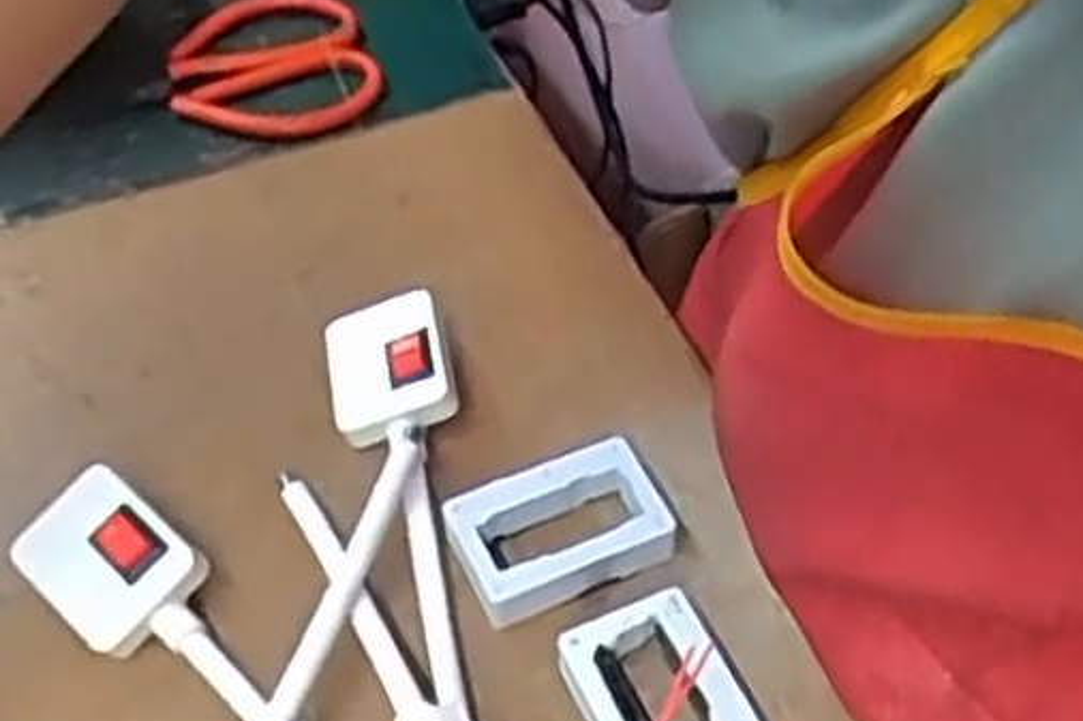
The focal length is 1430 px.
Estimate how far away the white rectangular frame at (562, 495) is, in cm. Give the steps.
Endpoints: (463, 571), (659, 488)
True size ≈ 6.4 cm
Apparent size = √((659 − 463)² + (571 − 488)²) = 213 px
Distance from the camera = focal length × true size ÷ apparent size = 1430 × 6.4 ÷ 213 = 43.0 cm
